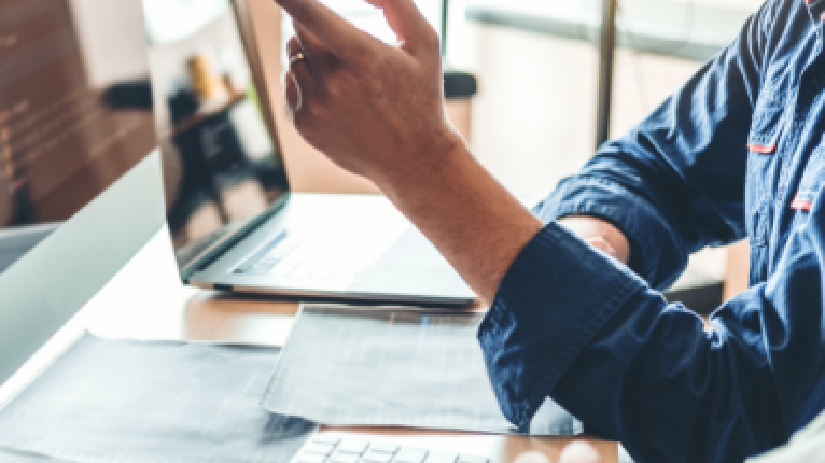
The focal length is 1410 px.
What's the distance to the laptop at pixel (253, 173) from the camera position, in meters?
about 1.312 meters
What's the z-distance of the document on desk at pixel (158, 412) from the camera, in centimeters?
about 93.5 centimeters
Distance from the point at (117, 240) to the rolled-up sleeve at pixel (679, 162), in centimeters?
about 51.6 centimeters
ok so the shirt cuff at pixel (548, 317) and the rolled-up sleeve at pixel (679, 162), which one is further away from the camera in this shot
the rolled-up sleeve
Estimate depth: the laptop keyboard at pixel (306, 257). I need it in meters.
about 1.205 meters
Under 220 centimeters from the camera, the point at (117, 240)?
yep
